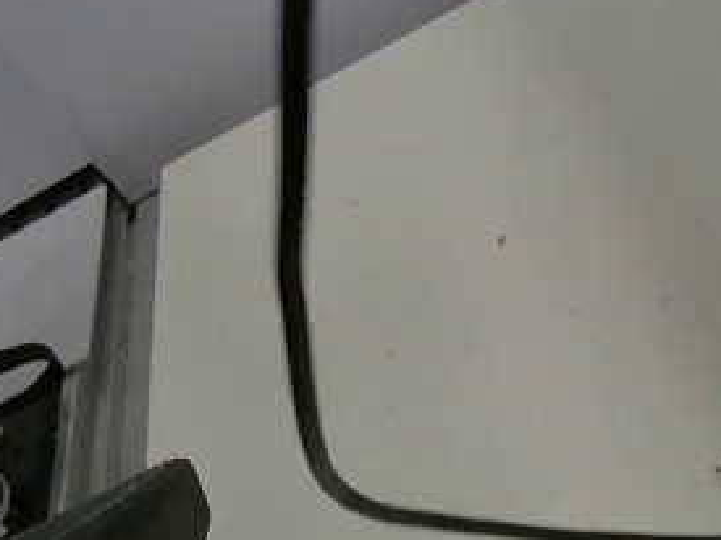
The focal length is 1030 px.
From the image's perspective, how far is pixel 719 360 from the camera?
38.8 centimetres

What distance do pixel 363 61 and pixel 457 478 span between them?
14.93 inches

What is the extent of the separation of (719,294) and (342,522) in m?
0.185

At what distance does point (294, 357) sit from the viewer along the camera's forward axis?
0.521 m

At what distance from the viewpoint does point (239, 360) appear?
55.0 cm

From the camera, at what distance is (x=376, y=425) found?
1.516 ft

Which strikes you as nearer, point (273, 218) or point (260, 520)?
point (260, 520)

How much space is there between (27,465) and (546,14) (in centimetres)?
39.7

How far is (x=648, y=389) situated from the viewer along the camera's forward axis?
1.305 feet

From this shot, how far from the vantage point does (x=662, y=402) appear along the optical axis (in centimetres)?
38.9

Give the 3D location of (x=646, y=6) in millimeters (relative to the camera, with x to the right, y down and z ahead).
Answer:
(165, -152, 592)

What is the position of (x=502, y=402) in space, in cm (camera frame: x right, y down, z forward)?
(6.1, 5.7, 43.3)

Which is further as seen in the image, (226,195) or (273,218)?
(226,195)

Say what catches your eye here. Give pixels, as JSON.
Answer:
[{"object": "thin black cable", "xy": [294, 129]}]

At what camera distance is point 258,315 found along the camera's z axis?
0.571 m

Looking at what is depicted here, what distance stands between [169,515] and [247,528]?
0.333m

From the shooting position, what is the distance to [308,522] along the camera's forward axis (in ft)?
1.450

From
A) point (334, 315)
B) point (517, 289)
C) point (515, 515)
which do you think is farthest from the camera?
point (334, 315)
